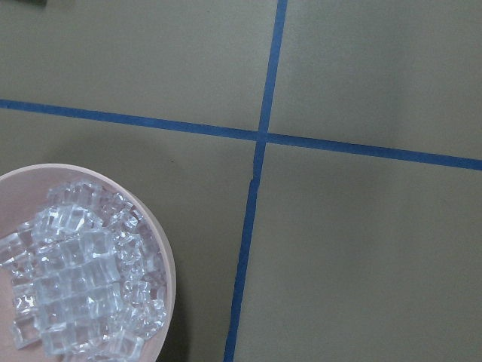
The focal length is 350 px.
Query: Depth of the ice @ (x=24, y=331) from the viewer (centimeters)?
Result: 32.2 cm.
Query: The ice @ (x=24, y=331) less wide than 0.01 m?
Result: No.
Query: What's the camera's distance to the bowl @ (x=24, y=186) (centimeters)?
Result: 30.0 cm.
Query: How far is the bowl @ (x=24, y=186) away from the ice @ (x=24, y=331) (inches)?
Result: 5.4 in.
